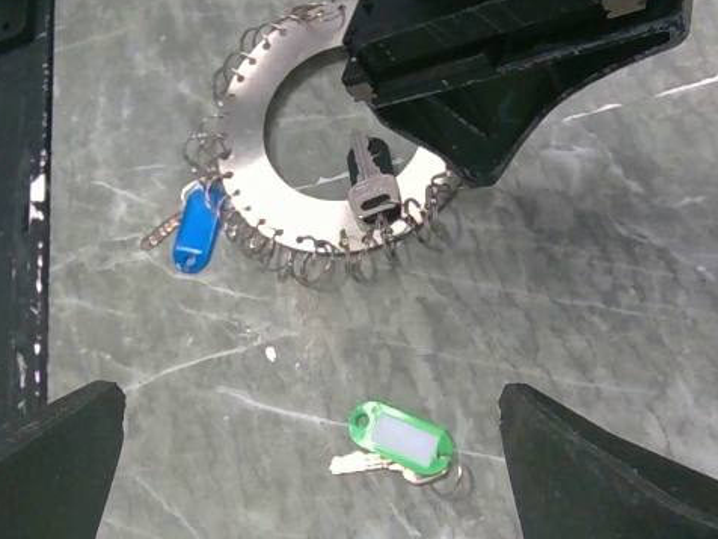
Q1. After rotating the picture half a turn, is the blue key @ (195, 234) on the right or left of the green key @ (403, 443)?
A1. right

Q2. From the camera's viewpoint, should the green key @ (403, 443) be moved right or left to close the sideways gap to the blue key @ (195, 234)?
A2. left

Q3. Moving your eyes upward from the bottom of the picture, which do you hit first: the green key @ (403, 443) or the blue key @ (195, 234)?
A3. the green key

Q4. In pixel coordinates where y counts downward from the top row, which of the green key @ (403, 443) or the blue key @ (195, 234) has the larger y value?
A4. the green key

